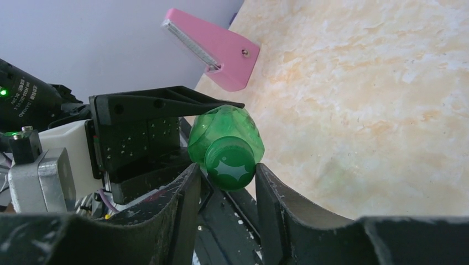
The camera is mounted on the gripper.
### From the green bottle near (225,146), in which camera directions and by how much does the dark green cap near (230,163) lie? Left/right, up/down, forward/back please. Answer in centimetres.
Right 0.3 cm, down 1.0 cm and back 0.0 cm.

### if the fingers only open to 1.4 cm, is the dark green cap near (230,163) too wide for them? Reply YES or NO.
YES.

